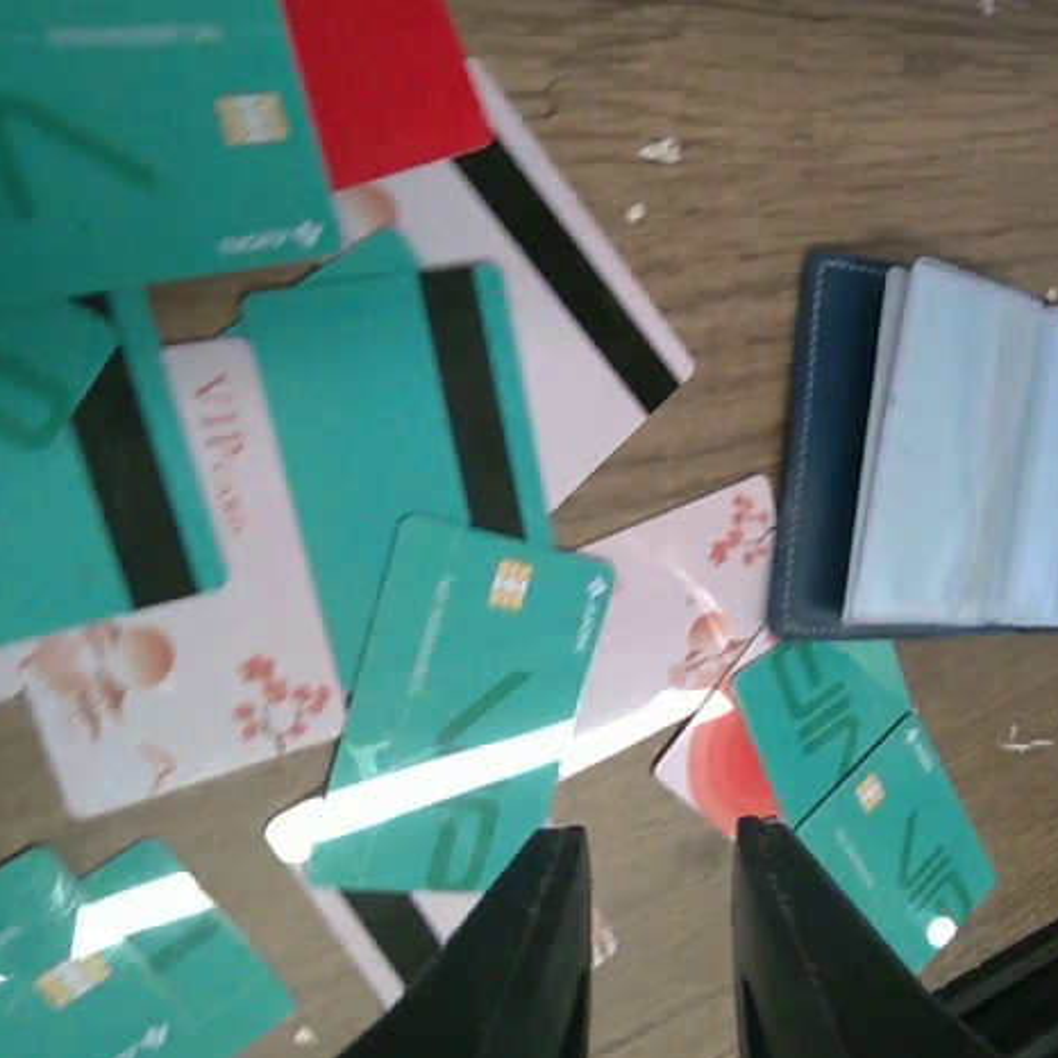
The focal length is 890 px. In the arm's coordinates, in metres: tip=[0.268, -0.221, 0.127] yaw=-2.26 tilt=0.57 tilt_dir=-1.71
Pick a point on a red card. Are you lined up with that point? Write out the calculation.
Red card: pixel (393, 101)
Spot straight below the gripper: (412, 643)
Gap right in the image: about 0.002 m
Gap up in the image: about 0.114 m
Image right, in the arm's axes = (cos(yaw), sin(yaw)) = (cos(-2.26), sin(-2.26)) = (-0.636, -0.772)
Image up, in the arm's axes = (-sin(yaw), cos(yaw)) = (0.772, -0.636)
Move = gap right * image right + gap up * image up = 0.002 * (-0.636, -0.772) + 0.114 * (0.772, -0.636) = (0.087, -0.074) m
Target = tip + move = (0.268, -0.221) + (0.087, -0.074) = (0.355, -0.295) m
Distance to move = sqrt(0.087^2 + (-0.074)^2) = 0.114 m
Lined up (within 0.02 m)? 0.114 >= 0.02, so no
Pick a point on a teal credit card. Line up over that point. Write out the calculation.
Teal credit card: pixel (484, 625)
Spot straight below the gripper: (412, 643)
Gap right in the image: about 0.017 m
Gap up in the image: about 0.003 m
Image right, in the arm's axes = (cos(yaw), sin(yaw)) = (cos(-2.26), sin(-2.26)) = (-0.636, -0.772)
Image up, in the arm's axes = (-sin(yaw), cos(yaw)) = (0.772, -0.636)
Move = gap right * image right + gap up * image up = 0.017 * (-0.636, -0.772) + 0.003 * (0.772, -0.636) = (-0.008, -0.015) m
Target = tip + move = (0.268, -0.221) + (-0.008, -0.015) = (0.260, -0.236) m
Distance to move = sqrt((-0.008)^2 + (-0.015)^2) = 0.017 m
Lined up to begin with (within 0.02 m)? 0.017 < 0.02, so yes
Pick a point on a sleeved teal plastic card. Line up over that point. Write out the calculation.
Sleeved teal plastic card: pixel (66, 516)
Spot straight below the gripper: (412, 643)
Gap right in the image: about -0.062 m
Gap up in the image: about 0.033 m
Image right, in the arm's axes = (cos(yaw), sin(yaw)) = (cos(-2.26), sin(-2.26)) = (-0.636, -0.772)
Image up, in the arm's axes = (-sin(yaw), cos(yaw)) = (0.772, -0.636)
Move = gap right * image right + gap up * image up = -0.062 * (-0.636, -0.772) + 0.033 * (0.772, -0.636) = (0.065, 0.027) m
Target = tip + move = (0.268, -0.221) + (0.065, 0.027) = (0.333, -0.194) m
Distance to move = sqrt(0.065^2 + 0.027^2) = 0.070 m
Lined up to begin with (within 0.02 m)? 0.070 >= 0.02, so no
